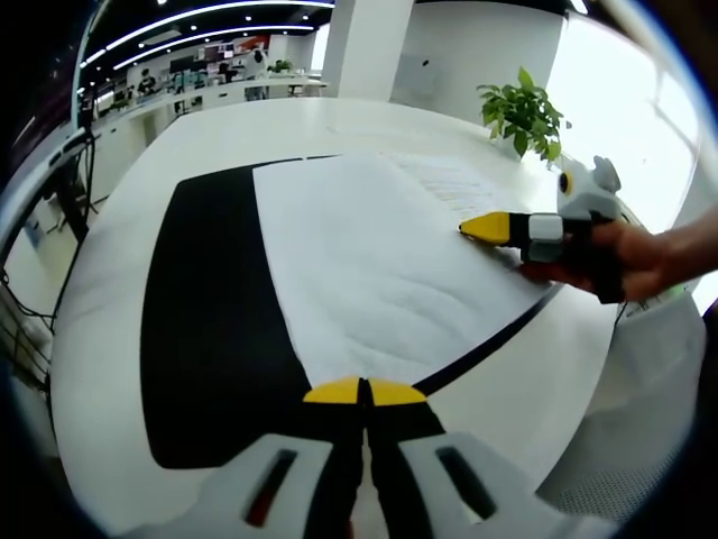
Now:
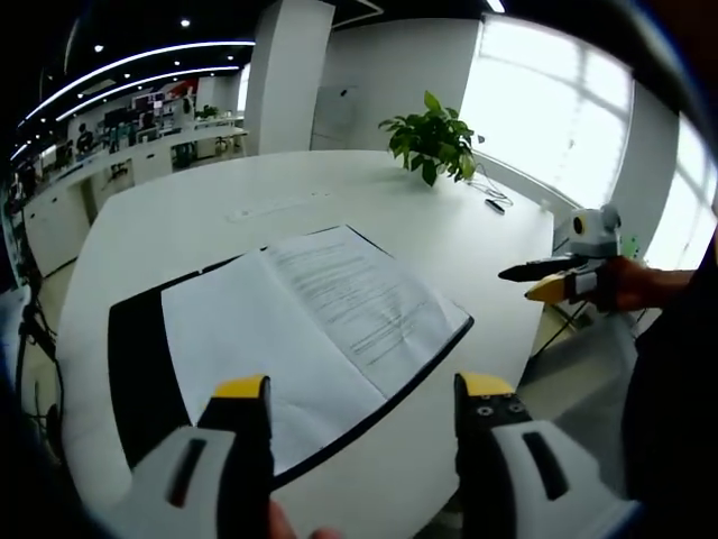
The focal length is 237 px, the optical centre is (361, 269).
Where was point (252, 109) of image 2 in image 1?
[332, 63]
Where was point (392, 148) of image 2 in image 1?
[483, 115]
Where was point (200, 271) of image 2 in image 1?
[303, 158]
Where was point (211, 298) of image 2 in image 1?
[320, 177]
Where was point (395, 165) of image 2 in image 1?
[483, 134]
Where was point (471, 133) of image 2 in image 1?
[560, 116]
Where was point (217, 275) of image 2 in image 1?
[323, 163]
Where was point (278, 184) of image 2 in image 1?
[376, 118]
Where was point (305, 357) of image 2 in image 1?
[442, 246]
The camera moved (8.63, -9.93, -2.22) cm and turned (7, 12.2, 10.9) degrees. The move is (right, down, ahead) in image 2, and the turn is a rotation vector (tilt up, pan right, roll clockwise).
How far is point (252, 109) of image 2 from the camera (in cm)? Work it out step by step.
Match in image 1: (332, 63)
Lens distortion: too large to triangulate
Estimated depth ≈ 213.0 cm
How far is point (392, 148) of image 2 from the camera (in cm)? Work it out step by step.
Match in image 1: (483, 115)
Lens distortion: too large to triangulate
Estimated depth ≈ 87.6 cm
